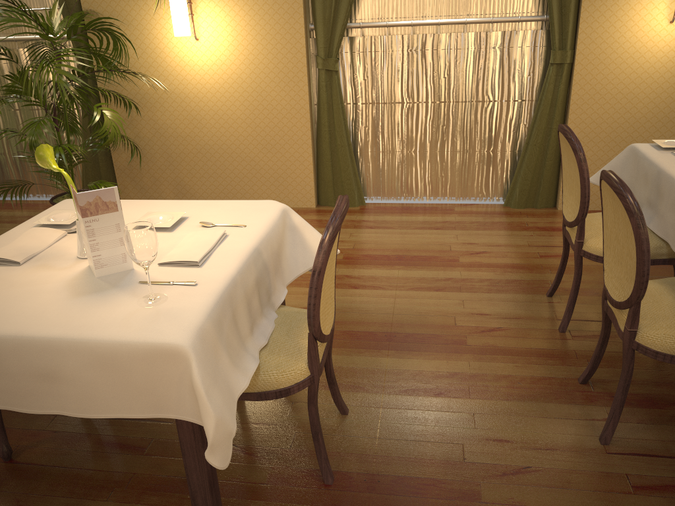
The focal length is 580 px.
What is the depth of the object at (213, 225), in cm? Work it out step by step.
Edge pixels: (199, 223), (246, 226)
Actual size ≈ 17.4 cm
Size in the image = √((246 - 199)² + (226 - 223)²) = 47 px
Distance = focal length × actual size / size in the image = 580 × 17.4 / 47 = 214.7 cm
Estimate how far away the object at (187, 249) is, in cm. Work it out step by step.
Edge pixels: (158, 264), (225, 230)
Actual size ≈ 25.4 cm
Size in the image = √((225 - 158)² + (264 - 230)²) = 75 px
Distance = focal length × actual size / size in the image = 580 × 25.4 / 75 = 196.4 cm
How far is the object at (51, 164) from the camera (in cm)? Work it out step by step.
Edge pixels: (39, 145), (86, 256)
Actual size ≈ 40.0 cm
Size in the image = √((86 - 39)² + (256 - 145)²) = 121 px
Distance = focal length × actual size / size in the image = 580 × 40.0 / 121 = 191.7 cm
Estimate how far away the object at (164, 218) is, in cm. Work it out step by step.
Edge pixels: (138, 218), (179, 218)
Actual size ≈ 15.9 cm
Size in the image = 179 - 138 = 41 px
Distance = focal length × actual size / size in the image = 580 × 15.9 / 41 = 224.9 cm
